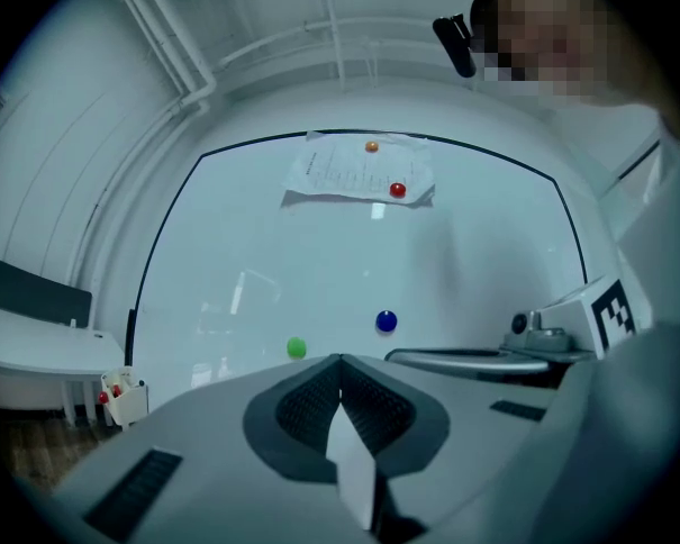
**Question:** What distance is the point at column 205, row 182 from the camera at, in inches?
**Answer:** 14.8 in.

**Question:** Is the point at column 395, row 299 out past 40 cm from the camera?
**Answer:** No.

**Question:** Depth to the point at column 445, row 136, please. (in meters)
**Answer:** 0.327 m.

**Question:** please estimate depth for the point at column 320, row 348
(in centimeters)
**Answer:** 23.2 cm.

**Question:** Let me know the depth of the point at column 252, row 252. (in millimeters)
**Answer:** 288 mm.

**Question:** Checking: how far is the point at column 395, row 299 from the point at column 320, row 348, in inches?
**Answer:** 5.1 in.

